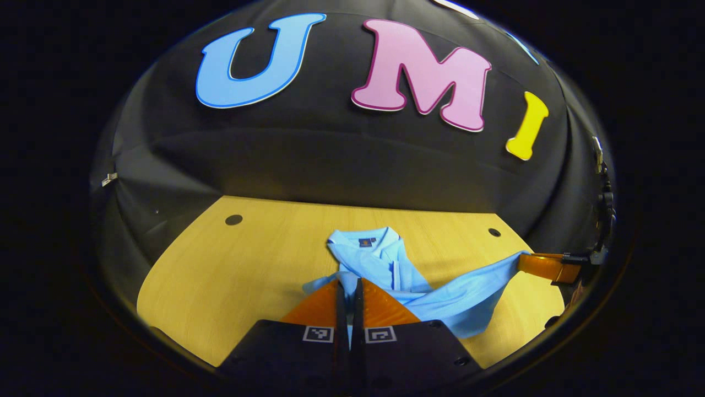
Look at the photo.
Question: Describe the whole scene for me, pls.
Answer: A light blue collared shirt lies on a light wooden table, with one sleeve stretched out to the right and held by an orange-tipped gripper. Another orange-fingered gripper with black-and-white square markers is in the foreground. Behind the table is a black fabric backdrop with big blue U, pink M and yellow I letters on it.

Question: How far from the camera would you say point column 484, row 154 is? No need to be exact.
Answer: about 369 mm

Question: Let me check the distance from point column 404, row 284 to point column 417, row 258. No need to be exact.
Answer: about 92 mm

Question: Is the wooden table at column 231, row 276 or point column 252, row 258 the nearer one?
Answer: the wooden table at column 231, row 276

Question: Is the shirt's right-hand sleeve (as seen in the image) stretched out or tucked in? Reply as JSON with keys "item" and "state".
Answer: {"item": "right-hand sleeve", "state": "stretched out"}

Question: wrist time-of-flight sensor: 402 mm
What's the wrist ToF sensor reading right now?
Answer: 402 mm

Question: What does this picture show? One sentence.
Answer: A wide-angle gripper view of a light blue shirt being handled on a wooden table, in front of a black backdrop with the letters UMI.

